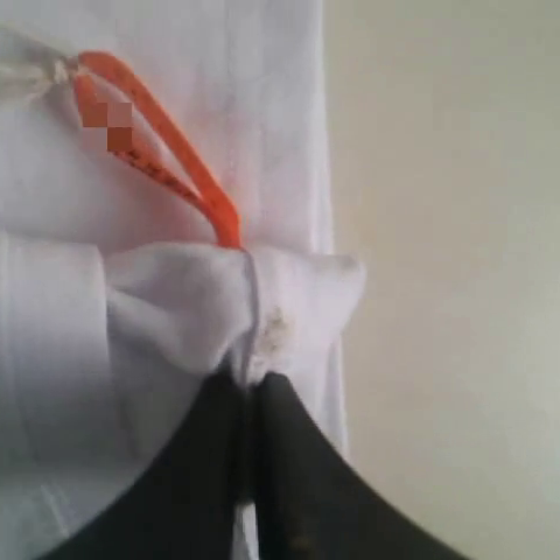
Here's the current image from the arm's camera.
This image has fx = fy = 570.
Operator: Are the gripper fingertips closer than 5 inches to the orange neck tag seen at (166, 145)?
Robot: Yes
